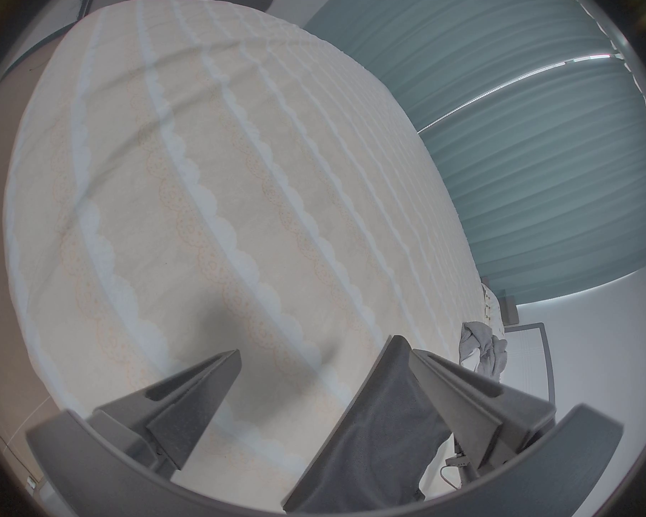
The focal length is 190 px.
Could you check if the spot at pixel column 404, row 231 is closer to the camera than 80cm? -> Yes
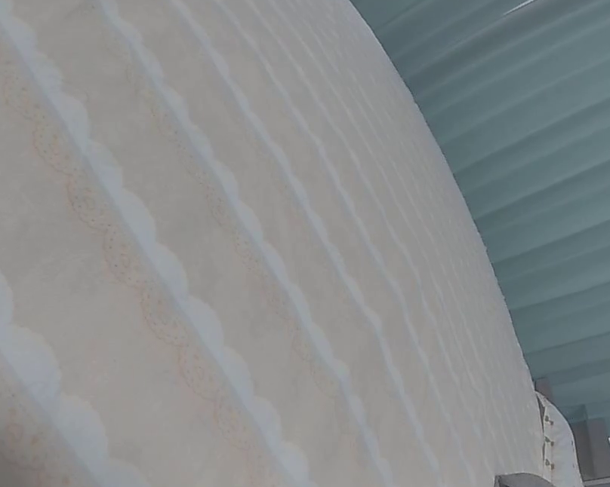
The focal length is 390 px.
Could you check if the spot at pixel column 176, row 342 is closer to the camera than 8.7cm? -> No
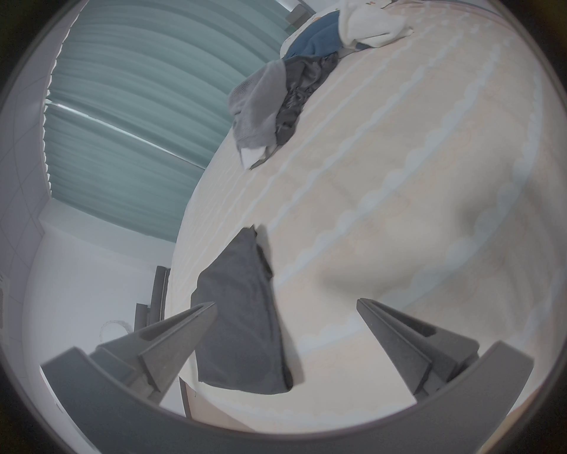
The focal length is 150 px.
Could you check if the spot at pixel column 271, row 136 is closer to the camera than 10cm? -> No
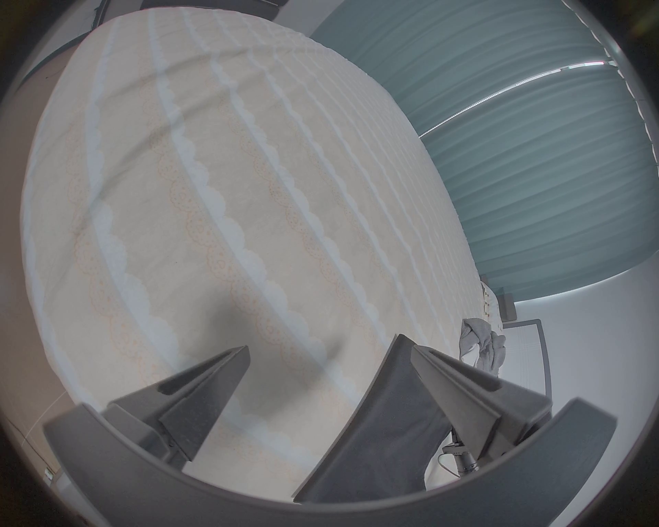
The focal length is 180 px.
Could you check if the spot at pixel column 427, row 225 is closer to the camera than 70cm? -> Yes
